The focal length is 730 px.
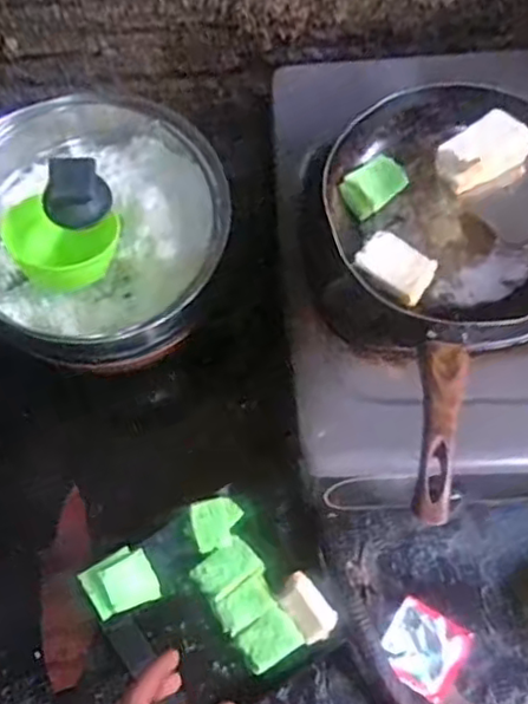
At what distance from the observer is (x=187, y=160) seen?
81.2 centimetres

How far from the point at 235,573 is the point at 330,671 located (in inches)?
5.24

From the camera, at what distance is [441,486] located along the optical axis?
1.671 feet

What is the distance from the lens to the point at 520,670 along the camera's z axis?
682 millimetres

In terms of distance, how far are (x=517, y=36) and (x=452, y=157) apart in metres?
0.263

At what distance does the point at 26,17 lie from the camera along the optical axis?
31.50 inches

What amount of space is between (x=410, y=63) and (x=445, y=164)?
0.147 m

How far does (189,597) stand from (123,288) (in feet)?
1.050

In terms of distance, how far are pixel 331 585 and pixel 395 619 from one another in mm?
75

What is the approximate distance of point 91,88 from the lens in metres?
0.870

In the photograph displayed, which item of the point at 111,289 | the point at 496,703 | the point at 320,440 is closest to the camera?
the point at 320,440

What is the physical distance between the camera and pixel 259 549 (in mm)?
711

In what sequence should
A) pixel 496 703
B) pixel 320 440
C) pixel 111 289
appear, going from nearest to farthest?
1. pixel 320 440
2. pixel 496 703
3. pixel 111 289

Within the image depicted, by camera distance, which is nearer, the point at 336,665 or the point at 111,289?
the point at 336,665

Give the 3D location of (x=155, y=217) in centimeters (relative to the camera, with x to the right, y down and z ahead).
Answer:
(-11.1, -13.0, 77.9)

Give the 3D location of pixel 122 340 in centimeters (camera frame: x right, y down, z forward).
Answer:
(-14.7, -0.7, 76.6)

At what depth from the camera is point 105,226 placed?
0.774 m

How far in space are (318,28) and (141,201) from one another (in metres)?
0.251

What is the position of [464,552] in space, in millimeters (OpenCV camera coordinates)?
(202, 203, 717)

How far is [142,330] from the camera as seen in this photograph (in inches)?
30.02

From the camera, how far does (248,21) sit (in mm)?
816

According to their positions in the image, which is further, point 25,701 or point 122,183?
point 122,183

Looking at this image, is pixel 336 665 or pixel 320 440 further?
pixel 336 665
